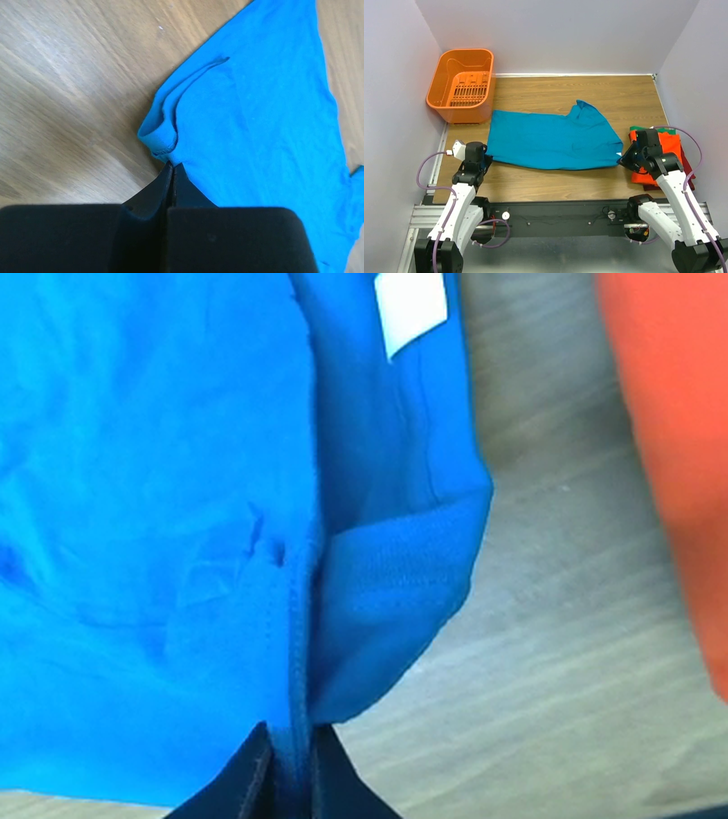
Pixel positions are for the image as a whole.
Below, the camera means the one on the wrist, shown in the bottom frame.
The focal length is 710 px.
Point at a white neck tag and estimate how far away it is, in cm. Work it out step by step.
Location: (413, 295)
Opposite edges: (377, 301), (444, 291)
Size in pixels = sqrt((444 - 377)^2 + (301 - 291)^2) = 68 px
True size ≈ 2.0 cm
Distance = focal length * true size / size in pixels = 710 * 2.0 / 68 = 20.9 cm
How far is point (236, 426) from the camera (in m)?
0.242
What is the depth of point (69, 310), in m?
0.249
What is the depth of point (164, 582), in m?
0.278
